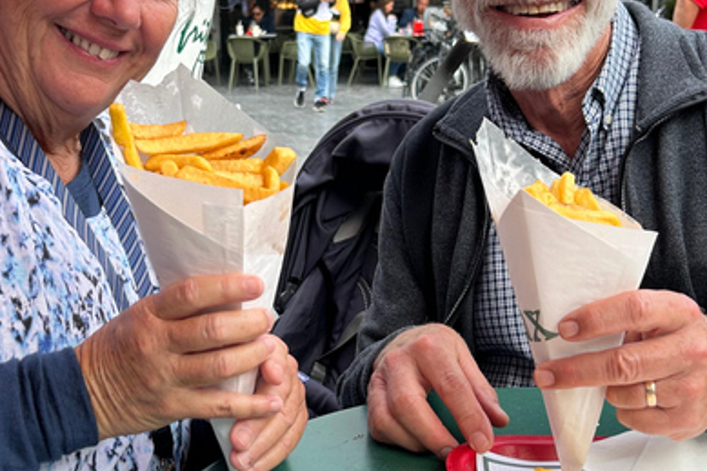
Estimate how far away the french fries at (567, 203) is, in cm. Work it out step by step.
Opposite edges: (524, 189), (621, 225)
True size ~ 14.7 cm
Size in pixels = sqrt((621 - 524)**2 + (225 - 189)**2) = 103 px
Focal length ~ 890 px
Distance = focal length * true size / size in pixels = 890 * 14.7 / 103 = 127.0 cm
